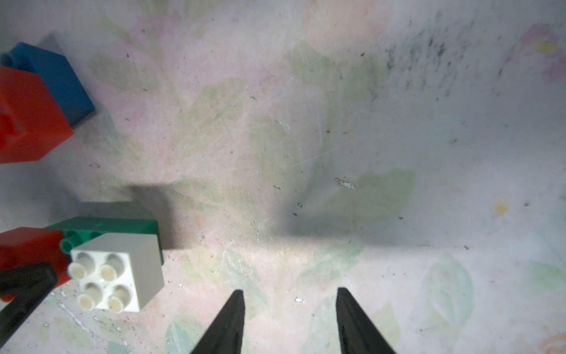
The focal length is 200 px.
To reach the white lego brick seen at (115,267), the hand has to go left.
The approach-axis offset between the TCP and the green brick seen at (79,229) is 2.8 centimeters.
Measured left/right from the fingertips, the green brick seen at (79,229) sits 12.1 centimeters to the left.
